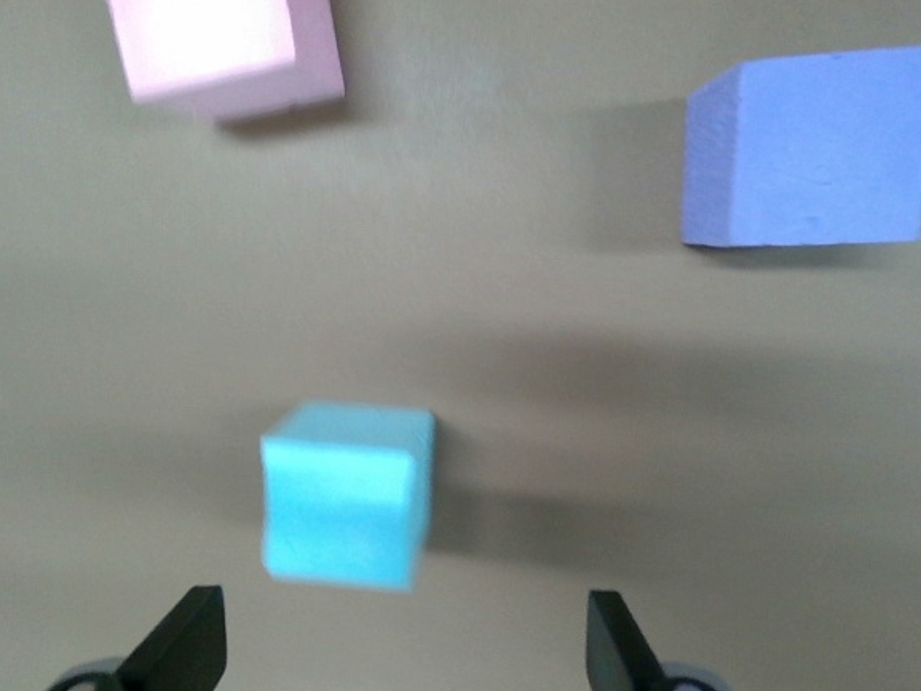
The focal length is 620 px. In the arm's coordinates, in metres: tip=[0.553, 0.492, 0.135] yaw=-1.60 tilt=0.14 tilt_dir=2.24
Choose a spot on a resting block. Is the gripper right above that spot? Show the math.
Resting block: at (811, 146)
Where the gripper would land: (458, 440)
Gap right in the picture ≈ 0.123 m
Gap up in the picture ≈ 0.126 m
Picture right, in the arm's axes = (cos(yaw), sin(yaw)) = (cos(-1.60), sin(-1.60)) = (-0.029, -1.000)
Picture up, in the arm's axes = (-sin(yaw), cos(yaw)) = (1.000, -0.029)
Move = gap right × picture right + gap up × picture up = 0.123 × (-0.029, -1.000) + 0.126 × (1.000, -0.029) = (0.122, -0.127) m
Target = tip + move = (0.553, 0.492) + (0.122, -0.127) = (0.675, 0.365) m
Length of the move = √(0.122² + (-0.127)²) = 0.176 m
Lined up (within 0.02 m)? 0.176 ≥ 0.02, so no
